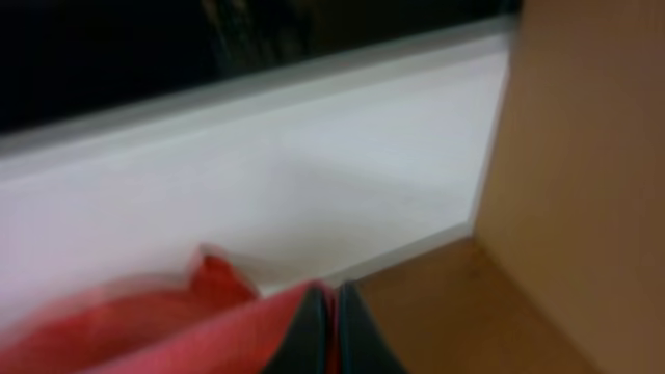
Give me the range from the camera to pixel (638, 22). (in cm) 29.9 cm
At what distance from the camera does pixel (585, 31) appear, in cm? 33.8 cm
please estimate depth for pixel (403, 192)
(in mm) 491 mm
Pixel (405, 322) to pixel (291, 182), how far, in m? 0.301 m
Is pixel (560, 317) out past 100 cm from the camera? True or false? False
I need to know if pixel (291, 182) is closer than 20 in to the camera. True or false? True
